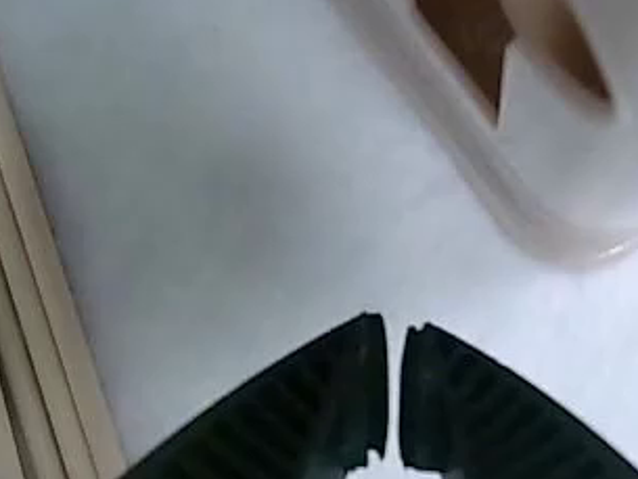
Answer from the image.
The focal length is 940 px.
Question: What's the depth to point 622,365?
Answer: Approximately 179 millimetres

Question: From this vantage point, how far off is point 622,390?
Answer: Approximately 179 millimetres

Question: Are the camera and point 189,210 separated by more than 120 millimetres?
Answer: Yes

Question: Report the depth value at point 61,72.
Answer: Approximately 206 millimetres

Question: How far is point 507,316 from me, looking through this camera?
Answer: Approximately 184 millimetres

